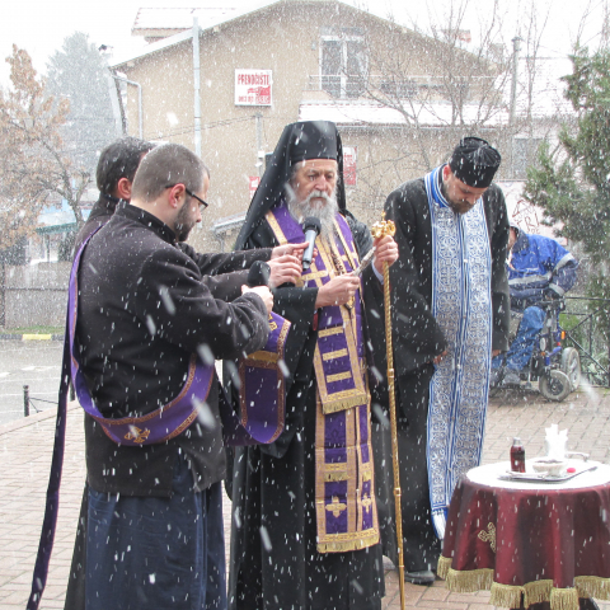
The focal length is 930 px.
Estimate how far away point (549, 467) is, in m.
3.740
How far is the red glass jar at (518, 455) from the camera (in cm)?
384.8
